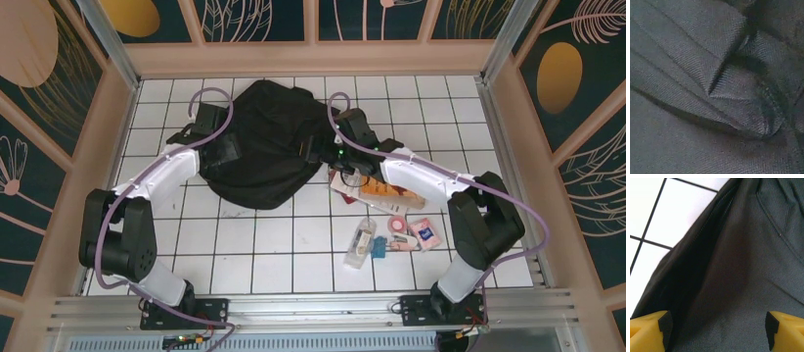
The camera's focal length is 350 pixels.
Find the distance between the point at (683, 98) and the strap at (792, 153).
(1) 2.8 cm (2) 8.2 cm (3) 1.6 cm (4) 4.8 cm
2
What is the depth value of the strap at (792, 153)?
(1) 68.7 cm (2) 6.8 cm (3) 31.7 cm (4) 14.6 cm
4
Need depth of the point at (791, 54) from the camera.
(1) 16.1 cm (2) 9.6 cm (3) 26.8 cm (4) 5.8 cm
1
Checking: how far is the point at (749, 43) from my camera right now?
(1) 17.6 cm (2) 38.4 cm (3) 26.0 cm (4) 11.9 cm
1
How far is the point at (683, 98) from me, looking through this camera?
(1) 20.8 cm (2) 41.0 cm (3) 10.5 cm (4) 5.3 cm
1
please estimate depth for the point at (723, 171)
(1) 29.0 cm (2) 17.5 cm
2
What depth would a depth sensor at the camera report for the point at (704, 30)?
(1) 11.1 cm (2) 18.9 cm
2
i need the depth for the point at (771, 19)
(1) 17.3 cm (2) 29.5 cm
1
